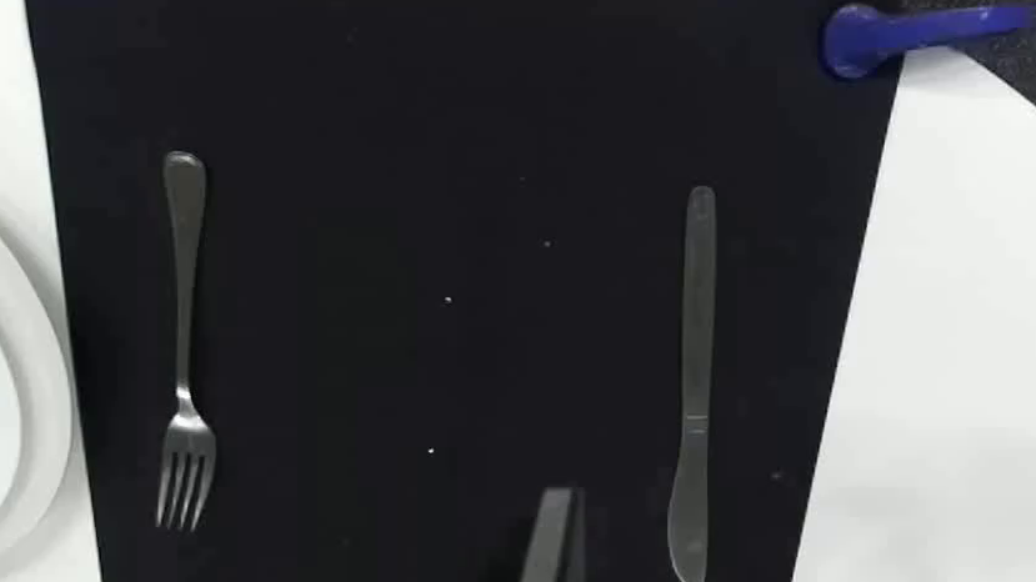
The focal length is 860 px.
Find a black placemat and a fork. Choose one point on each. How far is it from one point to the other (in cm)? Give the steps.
Black placemat: pixel (460, 128), depth ≈ 37.7 cm
Fork: pixel (188, 437), depth ≈ 42.3 cm
Gap across the image ≈ 20.0 cm
Depth gap = 42.3 − 37.7 = 4.6 cm
Straight-line distance = √(gap across the image² + depth gap²) = √(20.0² + 4.6²) = 20.5 cm
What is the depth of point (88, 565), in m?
0.45
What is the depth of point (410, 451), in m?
0.43
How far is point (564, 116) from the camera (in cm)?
37.7
